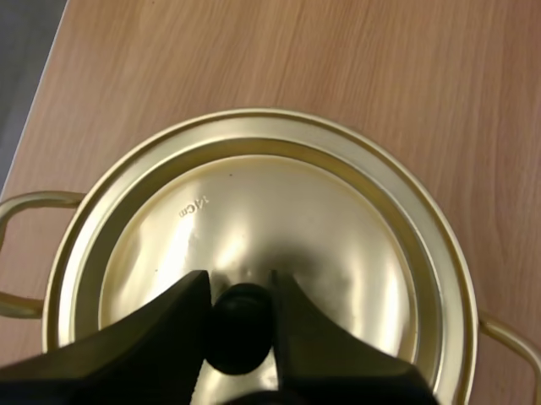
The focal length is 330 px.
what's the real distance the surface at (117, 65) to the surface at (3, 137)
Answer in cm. 9.7
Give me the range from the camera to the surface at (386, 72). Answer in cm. 20.4
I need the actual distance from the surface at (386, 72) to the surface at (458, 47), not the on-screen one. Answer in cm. 4.7
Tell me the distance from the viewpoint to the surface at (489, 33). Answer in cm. 20.2
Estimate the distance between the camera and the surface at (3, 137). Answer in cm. 22.7
